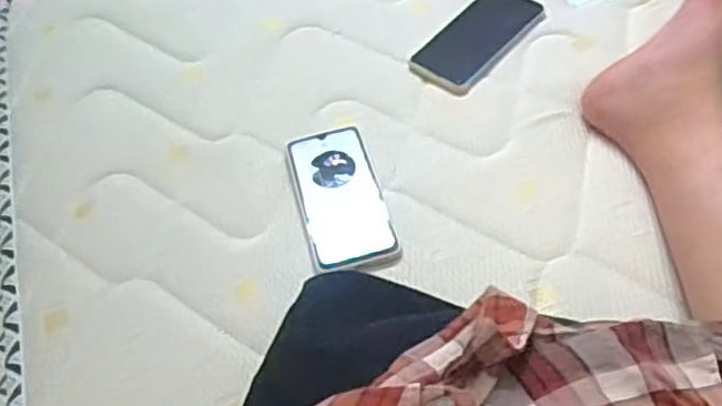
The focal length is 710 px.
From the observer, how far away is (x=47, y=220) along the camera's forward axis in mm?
657

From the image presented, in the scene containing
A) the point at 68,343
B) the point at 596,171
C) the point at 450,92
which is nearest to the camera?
the point at 68,343

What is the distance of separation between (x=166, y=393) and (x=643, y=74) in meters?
0.501

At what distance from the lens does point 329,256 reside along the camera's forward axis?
0.612 m

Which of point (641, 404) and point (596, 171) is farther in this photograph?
point (596, 171)

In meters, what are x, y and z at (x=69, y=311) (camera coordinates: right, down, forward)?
(-0.250, 0.093, 0.607)

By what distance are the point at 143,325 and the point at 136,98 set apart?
0.274 metres

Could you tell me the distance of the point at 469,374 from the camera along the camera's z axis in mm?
414

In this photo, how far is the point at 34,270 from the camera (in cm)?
63.2

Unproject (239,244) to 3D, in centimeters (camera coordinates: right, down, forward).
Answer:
(-10.8, 3.7, 62.8)

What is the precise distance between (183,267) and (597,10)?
1.700ft

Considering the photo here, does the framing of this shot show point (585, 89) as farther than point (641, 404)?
Yes

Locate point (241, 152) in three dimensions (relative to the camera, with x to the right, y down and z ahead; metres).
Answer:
(-0.117, -0.049, 0.693)

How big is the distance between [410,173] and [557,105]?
0.172m

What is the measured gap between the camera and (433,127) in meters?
0.698

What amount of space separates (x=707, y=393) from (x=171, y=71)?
596 millimetres

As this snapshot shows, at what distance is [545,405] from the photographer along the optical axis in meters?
0.403

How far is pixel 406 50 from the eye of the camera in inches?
29.94

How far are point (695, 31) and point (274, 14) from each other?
441 mm

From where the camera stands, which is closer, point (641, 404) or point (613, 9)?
point (641, 404)

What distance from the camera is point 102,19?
82.9 cm

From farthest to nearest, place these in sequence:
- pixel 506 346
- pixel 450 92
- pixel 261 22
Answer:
pixel 261 22, pixel 450 92, pixel 506 346

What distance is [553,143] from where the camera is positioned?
0.674 m
